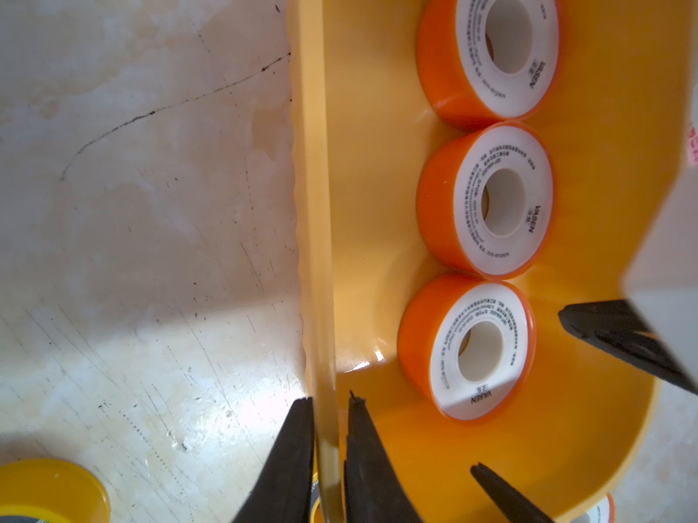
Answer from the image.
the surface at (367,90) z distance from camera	5 in
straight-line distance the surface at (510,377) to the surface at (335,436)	5 in
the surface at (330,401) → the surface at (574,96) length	7 in
